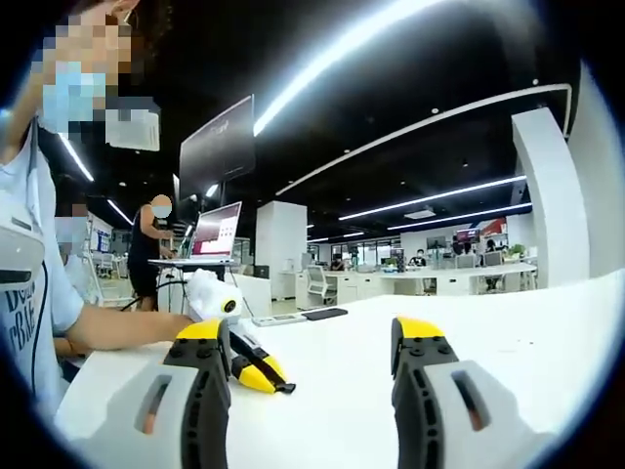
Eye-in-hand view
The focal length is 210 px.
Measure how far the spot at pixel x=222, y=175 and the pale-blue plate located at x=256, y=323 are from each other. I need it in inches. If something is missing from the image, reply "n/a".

n/a

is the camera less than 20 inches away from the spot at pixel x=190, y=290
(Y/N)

Y

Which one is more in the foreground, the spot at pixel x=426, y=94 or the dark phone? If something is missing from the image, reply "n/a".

That's the dark phone.

